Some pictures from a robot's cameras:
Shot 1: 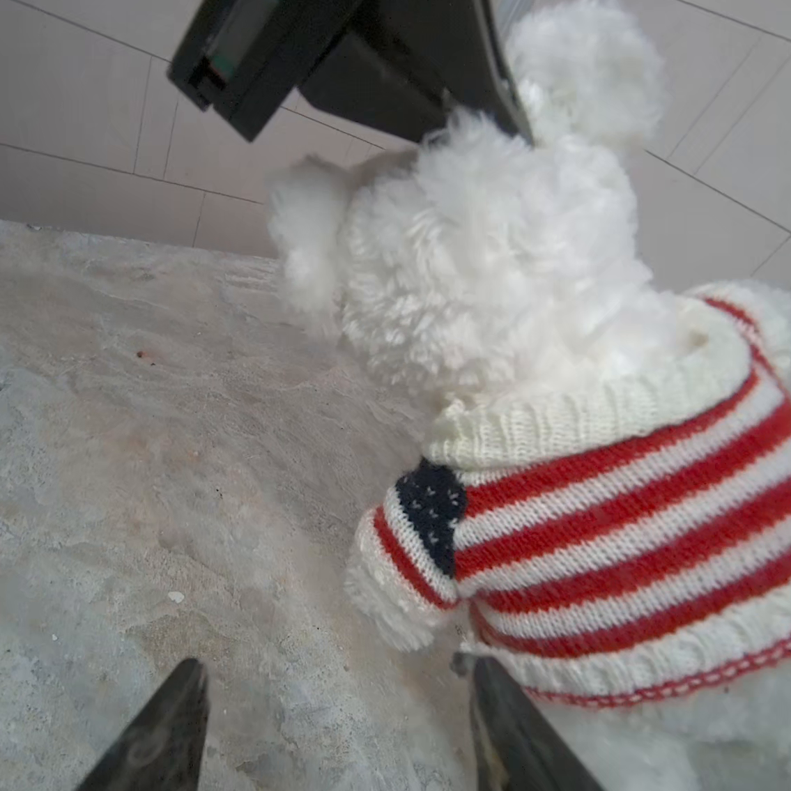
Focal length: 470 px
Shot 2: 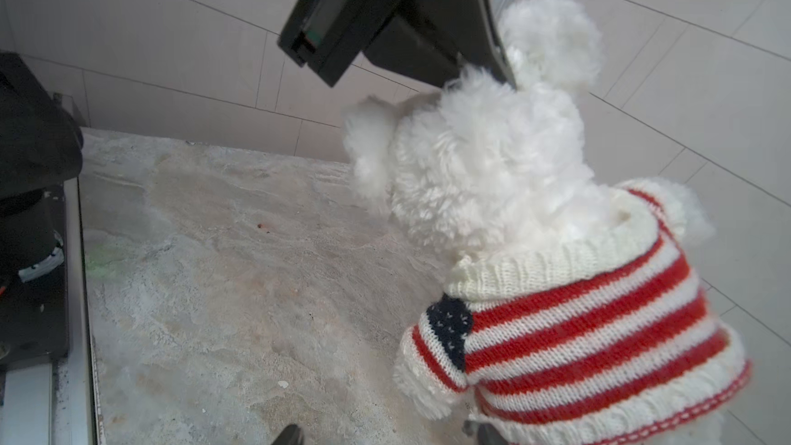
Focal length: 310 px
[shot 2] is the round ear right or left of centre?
right
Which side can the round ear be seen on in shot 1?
right
